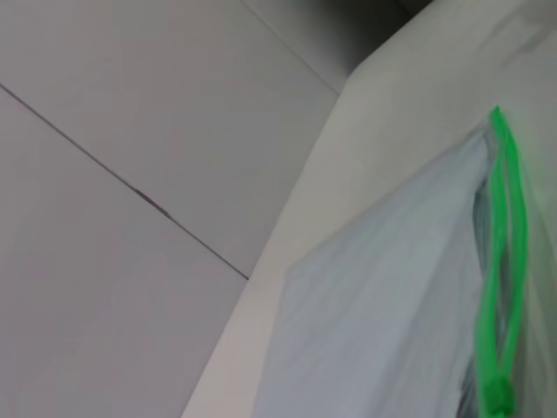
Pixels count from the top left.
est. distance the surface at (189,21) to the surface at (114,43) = 130 mm
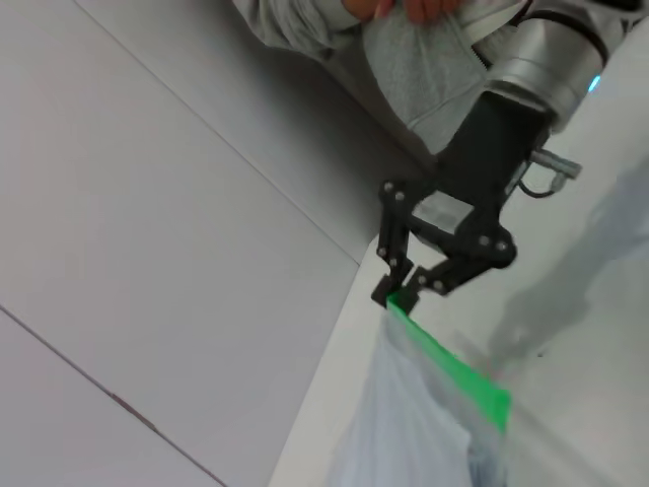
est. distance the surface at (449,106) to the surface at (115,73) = 404 mm
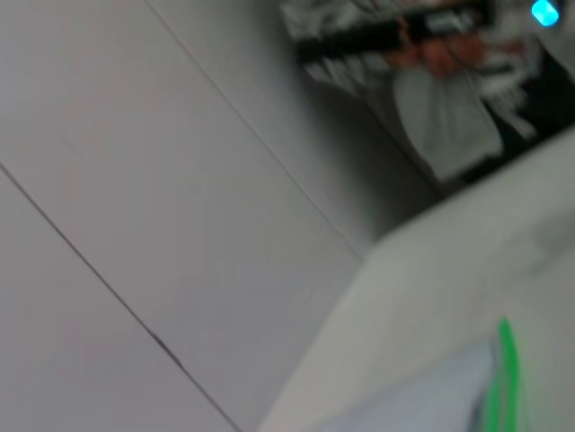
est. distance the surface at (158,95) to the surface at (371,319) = 411 mm
